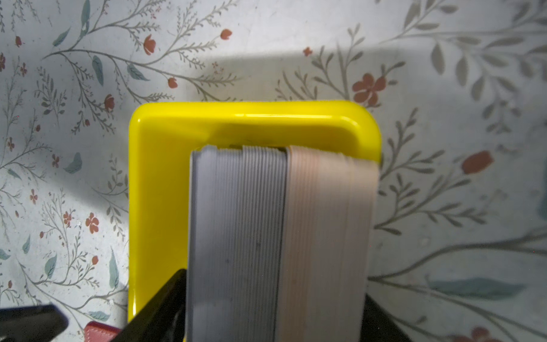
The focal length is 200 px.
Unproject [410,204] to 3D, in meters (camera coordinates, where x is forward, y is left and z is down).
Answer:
(0.089, -0.058, 0.013)

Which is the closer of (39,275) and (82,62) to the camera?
(82,62)

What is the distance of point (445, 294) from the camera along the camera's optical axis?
3.48 inches

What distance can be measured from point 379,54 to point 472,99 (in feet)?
0.123

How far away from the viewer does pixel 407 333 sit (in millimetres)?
94

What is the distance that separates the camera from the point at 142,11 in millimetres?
127

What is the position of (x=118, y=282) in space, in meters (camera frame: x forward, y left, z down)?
(0.155, 0.123, 0.082)

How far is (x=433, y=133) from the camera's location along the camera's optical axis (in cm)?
8.5

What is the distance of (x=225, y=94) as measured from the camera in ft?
0.370

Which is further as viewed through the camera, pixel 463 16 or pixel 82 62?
pixel 82 62

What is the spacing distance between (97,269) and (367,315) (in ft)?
0.664

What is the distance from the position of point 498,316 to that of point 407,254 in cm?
3.4

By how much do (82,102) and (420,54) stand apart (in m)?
0.224

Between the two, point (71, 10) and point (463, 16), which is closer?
point (463, 16)

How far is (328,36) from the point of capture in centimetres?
9.4

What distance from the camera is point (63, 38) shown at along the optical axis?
0.509 feet

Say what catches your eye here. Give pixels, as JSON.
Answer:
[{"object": "credit cards", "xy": [281, 223]}]

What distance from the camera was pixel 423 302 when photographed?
9.1 cm
